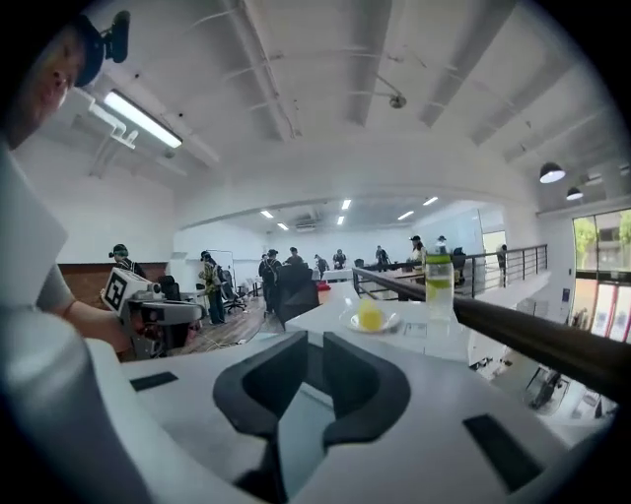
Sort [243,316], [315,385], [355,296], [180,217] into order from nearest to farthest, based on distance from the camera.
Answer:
[315,385] → [355,296] → [180,217] → [243,316]

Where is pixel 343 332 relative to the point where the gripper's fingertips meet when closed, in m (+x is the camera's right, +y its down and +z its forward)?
(0.070, 0.123, 0.218)

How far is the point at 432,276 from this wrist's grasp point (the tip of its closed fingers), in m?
0.323

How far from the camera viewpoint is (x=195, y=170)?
7.721 ft

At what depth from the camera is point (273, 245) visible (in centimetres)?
578.5

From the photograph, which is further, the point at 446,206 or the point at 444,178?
the point at 446,206

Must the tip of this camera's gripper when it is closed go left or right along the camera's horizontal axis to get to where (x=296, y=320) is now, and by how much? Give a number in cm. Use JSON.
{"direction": "left", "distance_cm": 5.4}

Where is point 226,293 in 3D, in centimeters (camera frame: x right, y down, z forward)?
(-197.3, 80.0, 291.5)

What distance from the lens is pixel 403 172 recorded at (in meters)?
2.171

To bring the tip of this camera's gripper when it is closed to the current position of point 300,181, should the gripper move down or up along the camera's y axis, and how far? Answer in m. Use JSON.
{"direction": "up", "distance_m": 1.278}

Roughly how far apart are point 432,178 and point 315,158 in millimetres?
2159

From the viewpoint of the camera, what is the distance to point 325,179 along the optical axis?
7.309ft

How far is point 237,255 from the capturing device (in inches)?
188.83

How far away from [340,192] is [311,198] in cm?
47.6

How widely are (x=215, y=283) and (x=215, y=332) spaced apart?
38.98 inches

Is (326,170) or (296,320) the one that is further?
(326,170)

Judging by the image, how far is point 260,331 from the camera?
248.1 centimetres

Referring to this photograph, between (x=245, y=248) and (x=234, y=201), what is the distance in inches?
131.12

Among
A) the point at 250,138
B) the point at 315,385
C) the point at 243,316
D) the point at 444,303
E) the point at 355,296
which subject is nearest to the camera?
the point at 444,303

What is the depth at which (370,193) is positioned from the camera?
219.9 centimetres

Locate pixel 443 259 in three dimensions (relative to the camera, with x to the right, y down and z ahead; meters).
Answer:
(0.280, 0.005, 0.272)

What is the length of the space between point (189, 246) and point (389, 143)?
183.75 inches

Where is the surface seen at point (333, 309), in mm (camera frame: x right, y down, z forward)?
(58, 180, 494)

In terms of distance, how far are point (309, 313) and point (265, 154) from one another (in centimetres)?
284.2

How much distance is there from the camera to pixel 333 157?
2.213 meters

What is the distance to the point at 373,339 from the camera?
27.7cm
